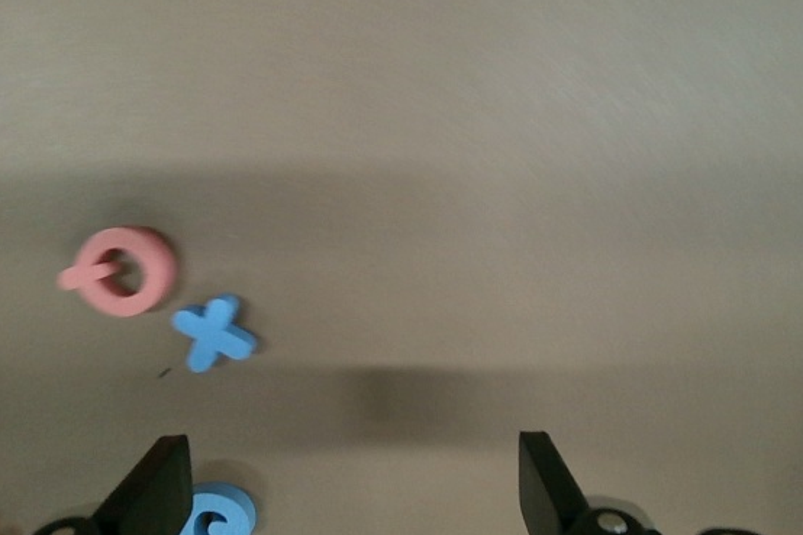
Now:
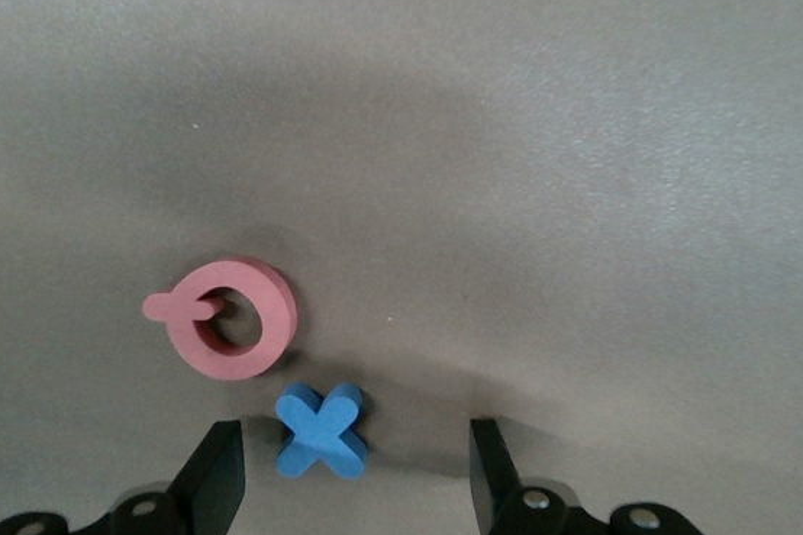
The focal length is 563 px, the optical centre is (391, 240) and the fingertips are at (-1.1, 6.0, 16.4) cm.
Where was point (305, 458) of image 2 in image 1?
[207, 354]
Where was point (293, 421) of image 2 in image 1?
[189, 329]
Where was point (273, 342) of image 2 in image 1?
[160, 279]
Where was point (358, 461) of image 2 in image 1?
[246, 344]
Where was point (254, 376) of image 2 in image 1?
[150, 306]
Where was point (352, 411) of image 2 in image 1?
[231, 310]
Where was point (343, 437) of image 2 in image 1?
[228, 330]
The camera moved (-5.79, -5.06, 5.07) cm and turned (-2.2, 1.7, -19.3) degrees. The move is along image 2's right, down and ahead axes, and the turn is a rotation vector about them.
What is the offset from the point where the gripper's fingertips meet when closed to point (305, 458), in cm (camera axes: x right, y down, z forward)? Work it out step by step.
Match in image 1: (207, 354)
Lens distortion: small
Corrected for the turn = (207, 354) rotated by (2.2, -1.7, 19.3) degrees = (166, 263)
Parallax in y = 263 - 458 = -195 px
Pixels from centre = 263 - 240 = 23 px
Depth = (focal length * move down - pixels from centre * move ahead) / parallax = (563 * (-5.06) - 23 * 5.07) / (-195) = (-2848.78 - 116.61) / (-195) = -2965.39 / (-195) = 15.2 cm
Right of the camera = (x - centre x) * depth / focal length = (305 - 391) * 15.2 / 563 = -2.3 cm
Down from the camera = (y - centre y) * depth / focal length = (458 - 240) * 15.2 / 563 = 5.9 cm
Offset = (right, down, depth) - fingertips = (-2.3, 5.9, 15.2) - (-1.1, 6.0, 16.4) = (-1.2, -0.1, -1.2) cm
Between the fingers? yes
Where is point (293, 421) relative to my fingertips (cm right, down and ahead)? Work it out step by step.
Match in image 1: (189, 329)
Lens distortion: small
Corrected for the turn = (189, 329) rotated by (2.2, -1.7, 19.3) degrees = (156, 233)
Parallax in y = 233 - 421 = -188 px
Pixels from centre = 233 - 240 = -7 px
Depth = (focal length * move down - pixels from centre * move ahead) / parallax = (563 * (-5.06) - (-7) * 5.07) / (-188) = (-2848.78 - (-35.49)) / (-188) = -2813.29 / (-188) = 15.0 cm
Right of the camera = (x - centre x) * depth / focal length = (293 - 391) * 15.0 / 563 = -2.6 cm
Down from the camera = (y - centre y) * depth / focal length = (421 - 240) * 15.0 / 563 = 4.8 cm
Offset = (right, down, depth) - fingertips = (-2.6, 4.8, 15.0) - (-1.1, 6.0, 16.4) = (-1.5, -1.2, -1.4) cm
Between the fingers? maybe
